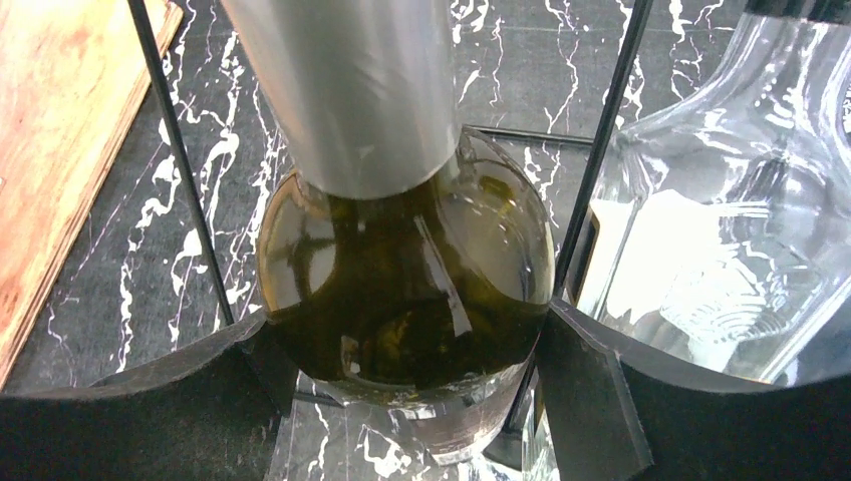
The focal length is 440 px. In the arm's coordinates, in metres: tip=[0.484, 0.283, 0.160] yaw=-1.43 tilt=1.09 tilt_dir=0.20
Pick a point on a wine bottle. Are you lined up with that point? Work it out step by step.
Wine bottle: at (405, 239)
Where the gripper would land if lowered straight down: (420, 300)
Offset right in the image ≈ 0.005 m (measured in the arm's xy plane; from this camera angle, the point appears left of the landing spot)
Offset up in the image ≈ 0.005 m
Image right, in the arm's axes = (cos(yaw), sin(yaw)) = (cos(-1.43), sin(-1.43)) = (0.140, -0.990)
Image up, in the arm's axes = (-sin(yaw), cos(yaw)) = (0.990, 0.140)
Move = offset right × image right + offset up × image up = 0.005 × (0.140, -0.990) + 0.005 × (0.990, 0.140) = (0.006, -0.004) m
New position = tip + move = (0.484, 0.283) + (0.006, -0.004) = (0.490, 0.279) m
Distance to move = √(0.006² + (-0.004)²) = 0.007 m
Lined up (within 0.02 m)? 0.007 < 0.02, so yes
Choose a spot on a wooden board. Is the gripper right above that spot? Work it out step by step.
Wooden board: at (75, 80)
Where the gripper would land if lowered straight down: (420, 300)
Offset right in the image ≈ -0.272 m
Offset up in the image ≈ 0.177 m
Image right, in the arm's axes = (cos(yaw), sin(yaw)) = (cos(-1.43), sin(-1.43)) = (0.140, -0.990)
Image up, in the arm's axes = (-sin(yaw), cos(yaw)) = (0.990, 0.140)
Move = offset right × image right + offset up × image up = -0.272 × (0.140, -0.990) + 0.177 × (0.990, 0.140) = (0.137, 0.294) m
New position = tip + move = (0.484, 0.283) + (0.137, 0.294) = (0.621, 0.577) m
Distance to move = √(0.137² + 0.294²) = 0.324 m
Lined up (within 0.02 m)? 0.324 ≥ 0.02, so no
